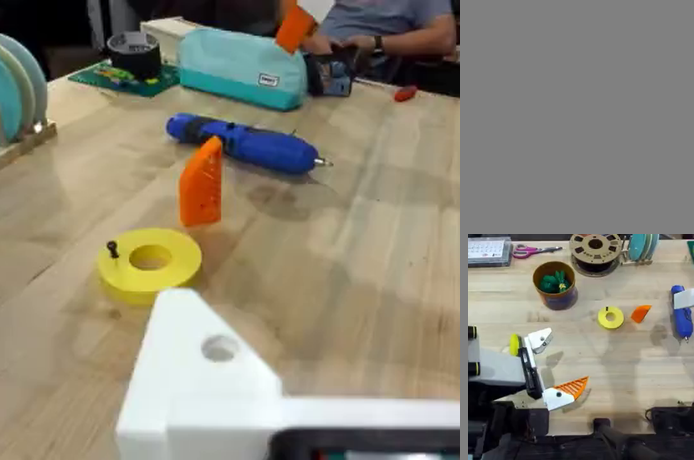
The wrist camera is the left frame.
Input: How long is the teal pouch at 244,67 in actual size? In centimetres, please.
Output: 22.9 centimeters
Input: Can I get the width of the teal pouch at 244,67? In centimetres, please.
Output: 10.3 centimeters
Input: What distance is there between the small black screw at 111,248 and the teal pouch at 244,67? In centimetres, please.
Output: 46.9 centimeters
